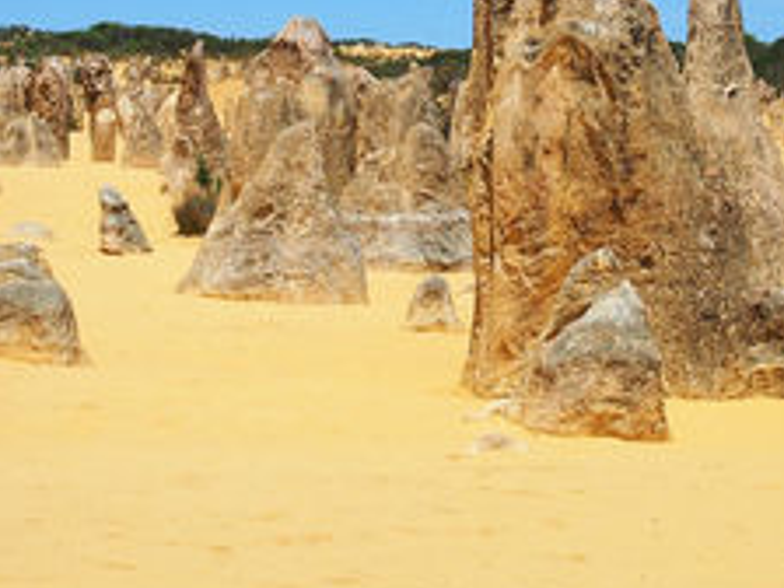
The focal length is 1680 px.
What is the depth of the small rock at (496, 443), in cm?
688.7
